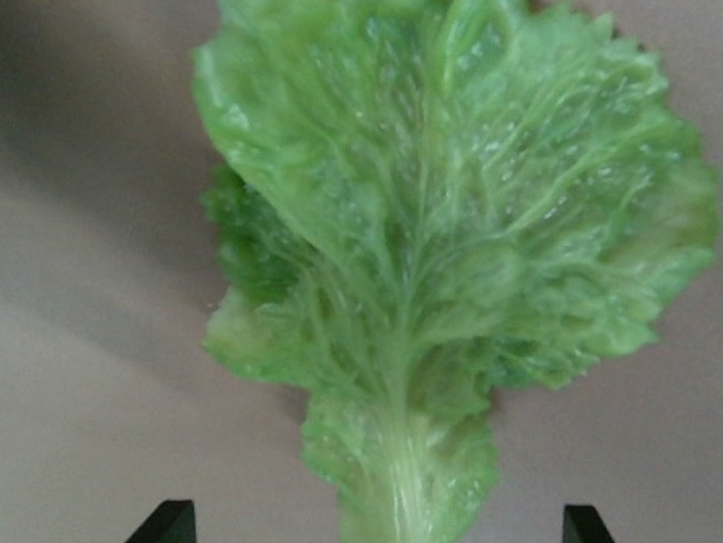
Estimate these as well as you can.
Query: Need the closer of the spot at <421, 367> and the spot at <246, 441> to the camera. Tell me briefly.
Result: The nearer one is the spot at <421, 367>.
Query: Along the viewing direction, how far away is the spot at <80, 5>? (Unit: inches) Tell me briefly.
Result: About 5.7in from the camera.
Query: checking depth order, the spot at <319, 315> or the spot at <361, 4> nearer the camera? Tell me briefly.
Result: Pretty sure it's the spot at <361, 4>.
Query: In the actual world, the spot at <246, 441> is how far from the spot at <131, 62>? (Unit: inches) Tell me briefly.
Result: The distance is about 4.8in.
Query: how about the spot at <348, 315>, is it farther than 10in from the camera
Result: No
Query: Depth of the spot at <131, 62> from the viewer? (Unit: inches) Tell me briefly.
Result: It's about 5.9in away.
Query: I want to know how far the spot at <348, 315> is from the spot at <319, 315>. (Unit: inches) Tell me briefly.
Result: Looks like 0.4in.
